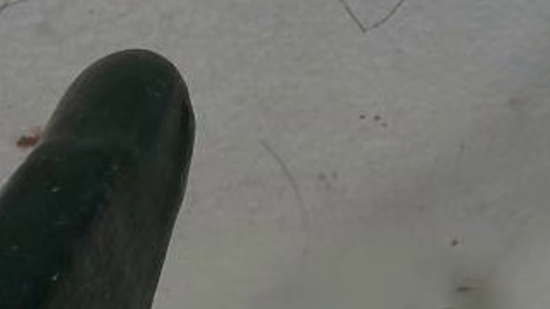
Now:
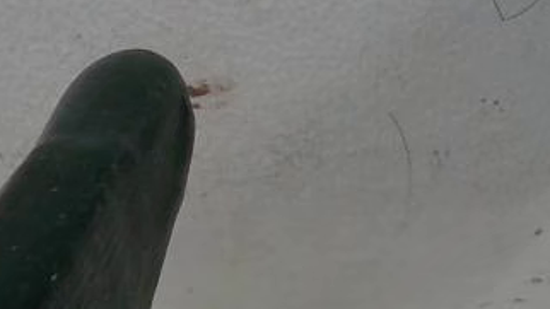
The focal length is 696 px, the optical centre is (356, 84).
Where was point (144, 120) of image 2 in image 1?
on the gripper
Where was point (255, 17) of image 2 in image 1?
[77, 55]
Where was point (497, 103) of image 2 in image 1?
[378, 118]
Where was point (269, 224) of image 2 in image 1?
hidden
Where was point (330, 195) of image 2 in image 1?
[215, 231]
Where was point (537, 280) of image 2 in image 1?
[462, 291]
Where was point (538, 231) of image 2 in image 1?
[453, 242]
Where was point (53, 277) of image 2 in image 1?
on the gripper
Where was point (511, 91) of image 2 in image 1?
[390, 104]
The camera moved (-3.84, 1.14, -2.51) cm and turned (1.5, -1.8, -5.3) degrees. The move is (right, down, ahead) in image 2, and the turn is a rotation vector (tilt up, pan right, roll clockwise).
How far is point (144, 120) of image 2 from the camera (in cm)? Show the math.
Match in image 1: it moves with the camera, so can't triangulate
Estimated depth ≈ 8.4 cm
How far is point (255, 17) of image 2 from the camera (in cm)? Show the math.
Match in image 1: (77, 55)
Lens distortion: small
Without the rotation = (77, 55) rotated by (-1.5, 1.8, 5.3) degrees = (105, 49)
Parallax in x = 105 - 255 = -150 px
Pixels from centre = 105 - 356 = -251 px
Depth = (focal length * move right - pixels from centre * move ahead) / parallax = (696 * (-3.84) - (-251) * (-2.51)) / (-150) = (-2672.64 - 630.01) / (-150) = -3302.65 / (-150) = 22.0 cm
